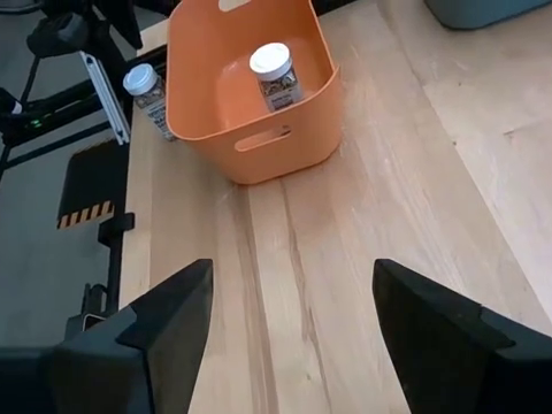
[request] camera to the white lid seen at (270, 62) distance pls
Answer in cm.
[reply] 39.3cm
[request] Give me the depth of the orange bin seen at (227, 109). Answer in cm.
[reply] 54.0cm
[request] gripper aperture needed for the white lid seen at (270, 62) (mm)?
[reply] 43mm
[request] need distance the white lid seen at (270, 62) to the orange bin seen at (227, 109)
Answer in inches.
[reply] 6.2in
